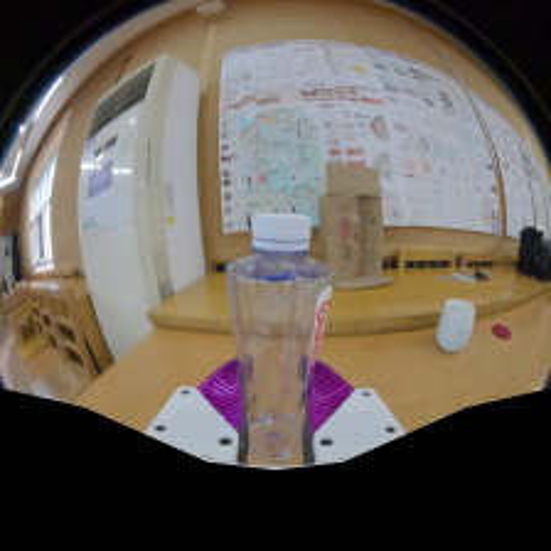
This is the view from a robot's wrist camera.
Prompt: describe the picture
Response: A fisheye view of a gripper with purple fingers at a clear bottle over a wooden table, with a white cup, a cardboard box, a tall white air conditioner and large printed posters on the wall behind.

Prompt: how far apart the point at x=119, y=377 and the tan wooden table at x=431, y=375
A rough figure will do.
Response: 620 millimeters.

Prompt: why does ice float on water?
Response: Ice is less dense than liquid water because water expands as it freezes.

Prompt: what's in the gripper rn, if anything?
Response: A clear plastic bottle with a white cap

